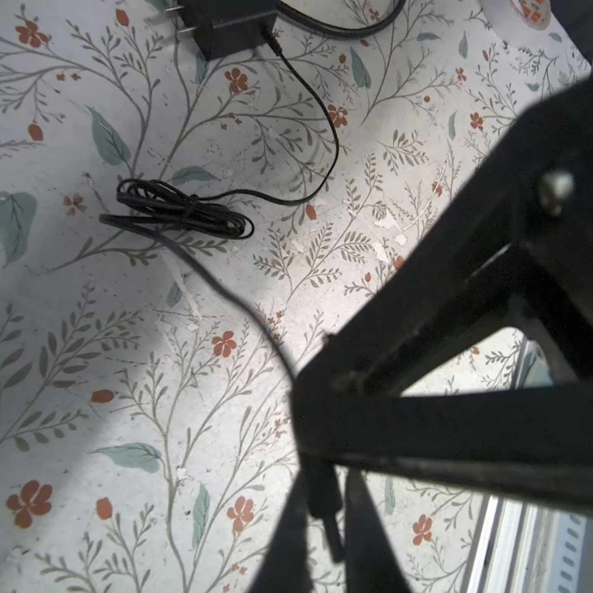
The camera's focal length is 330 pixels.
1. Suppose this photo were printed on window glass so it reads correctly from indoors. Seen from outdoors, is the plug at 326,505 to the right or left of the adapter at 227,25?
Left
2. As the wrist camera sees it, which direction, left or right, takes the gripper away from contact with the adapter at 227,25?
Right
